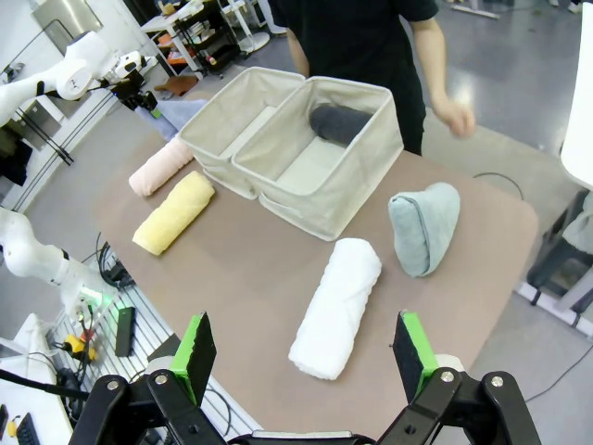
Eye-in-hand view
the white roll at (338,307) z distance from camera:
0.5 meters.
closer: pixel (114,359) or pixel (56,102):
Pixel (114,359).
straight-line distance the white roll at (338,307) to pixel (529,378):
1.2 meters.
